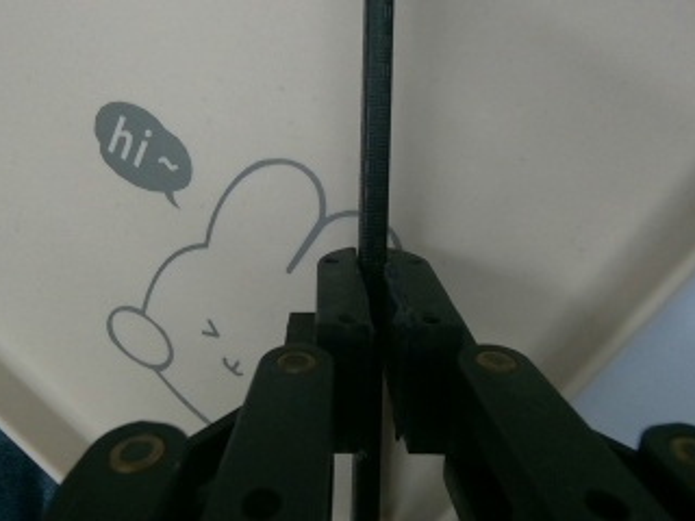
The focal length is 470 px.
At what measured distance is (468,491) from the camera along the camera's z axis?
0.069 meters

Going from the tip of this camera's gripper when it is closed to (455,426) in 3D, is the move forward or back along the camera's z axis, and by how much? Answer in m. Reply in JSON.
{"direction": "back", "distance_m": 0.037}

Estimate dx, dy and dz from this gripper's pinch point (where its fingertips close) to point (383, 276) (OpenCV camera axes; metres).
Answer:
(0.002, -0.003, -0.025)

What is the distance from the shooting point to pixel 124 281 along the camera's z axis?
0.127 m

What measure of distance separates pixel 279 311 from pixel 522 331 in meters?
0.056

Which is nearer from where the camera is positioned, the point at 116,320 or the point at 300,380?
the point at 300,380

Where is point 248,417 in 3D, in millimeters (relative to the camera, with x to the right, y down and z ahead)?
(-13, 20, 60)

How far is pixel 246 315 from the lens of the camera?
11.9cm

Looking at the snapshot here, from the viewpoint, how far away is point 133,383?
0.130 meters

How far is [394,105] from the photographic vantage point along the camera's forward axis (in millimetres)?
104

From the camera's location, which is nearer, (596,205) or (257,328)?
(596,205)

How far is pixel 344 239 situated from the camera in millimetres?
108

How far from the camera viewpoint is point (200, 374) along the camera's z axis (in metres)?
0.124

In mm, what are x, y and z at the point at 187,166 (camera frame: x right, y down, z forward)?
(-41, -24, 118)

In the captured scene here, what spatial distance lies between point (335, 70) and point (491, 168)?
0.134 ft

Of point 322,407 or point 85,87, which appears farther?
point 85,87

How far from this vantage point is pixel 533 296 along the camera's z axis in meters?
0.100

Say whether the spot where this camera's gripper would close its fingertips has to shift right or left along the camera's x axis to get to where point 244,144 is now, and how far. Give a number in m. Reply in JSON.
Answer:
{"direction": "left", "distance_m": 0.029}

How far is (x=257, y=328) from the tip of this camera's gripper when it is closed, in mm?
30

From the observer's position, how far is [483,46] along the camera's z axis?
0.098 metres

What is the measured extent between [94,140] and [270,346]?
0.240ft

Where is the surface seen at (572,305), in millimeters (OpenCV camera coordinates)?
(46, 9, 98)

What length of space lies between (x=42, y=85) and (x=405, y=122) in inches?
3.97

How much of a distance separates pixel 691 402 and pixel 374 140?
0.085 m

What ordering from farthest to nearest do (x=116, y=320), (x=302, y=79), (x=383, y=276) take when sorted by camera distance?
(x=116, y=320), (x=302, y=79), (x=383, y=276)

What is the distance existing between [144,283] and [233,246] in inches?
1.17

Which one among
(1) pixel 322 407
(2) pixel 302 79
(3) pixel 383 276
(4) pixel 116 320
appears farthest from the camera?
(4) pixel 116 320
